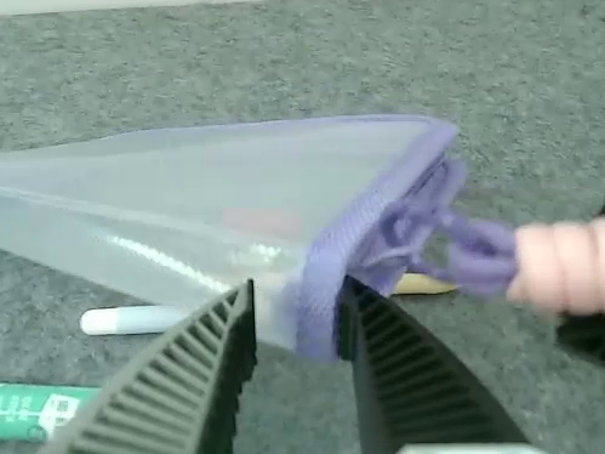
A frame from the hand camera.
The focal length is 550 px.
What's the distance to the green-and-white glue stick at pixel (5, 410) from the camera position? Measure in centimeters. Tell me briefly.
The range from the camera to the green-and-white glue stick at pixel (5, 410) is 19.4 centimeters.
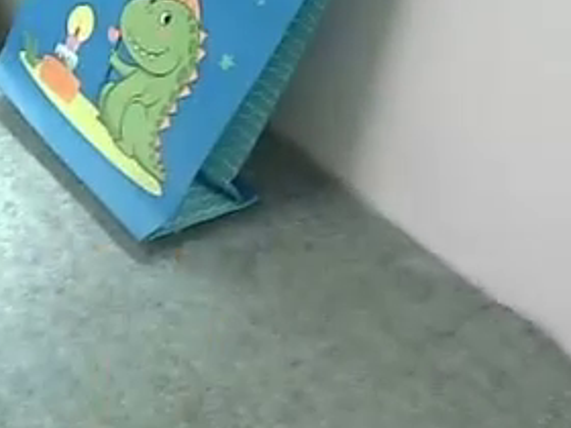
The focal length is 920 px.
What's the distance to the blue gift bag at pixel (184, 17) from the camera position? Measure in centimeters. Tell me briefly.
The range from the camera to the blue gift bag at pixel (184, 17) is 51.6 centimeters.
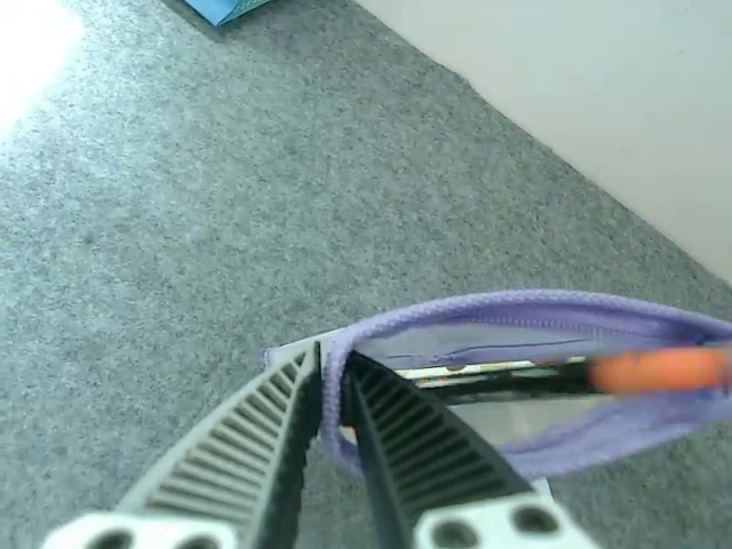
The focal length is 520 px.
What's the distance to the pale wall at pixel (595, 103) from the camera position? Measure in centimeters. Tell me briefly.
The range from the camera to the pale wall at pixel (595, 103) is 44.5 centimeters.
